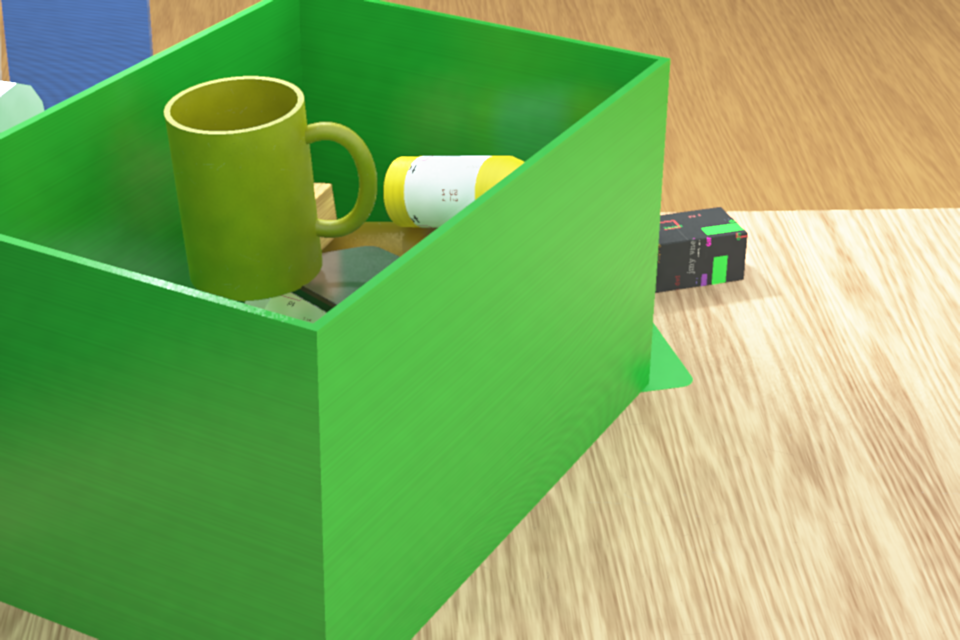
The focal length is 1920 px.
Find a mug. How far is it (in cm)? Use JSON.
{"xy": [255, 186], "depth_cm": 104.6}
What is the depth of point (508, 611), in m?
1.015
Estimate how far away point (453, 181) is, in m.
1.134
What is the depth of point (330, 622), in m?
0.905
